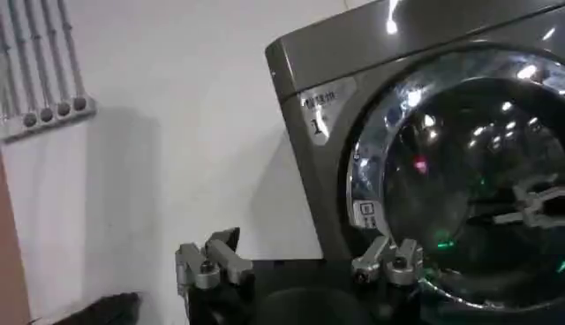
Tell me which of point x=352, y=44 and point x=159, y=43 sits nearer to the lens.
point x=352, y=44

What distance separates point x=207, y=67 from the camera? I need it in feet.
5.2

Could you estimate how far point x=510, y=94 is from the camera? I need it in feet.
1.9

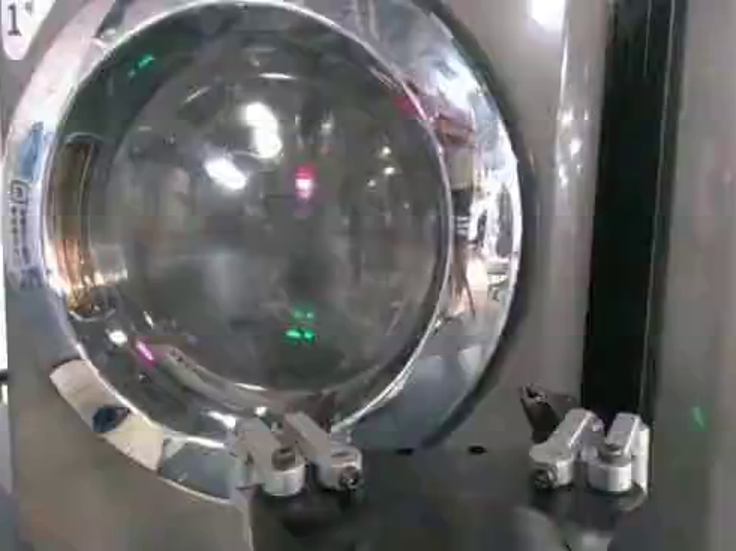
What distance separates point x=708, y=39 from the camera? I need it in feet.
1.4

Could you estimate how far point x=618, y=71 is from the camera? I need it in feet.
1.5

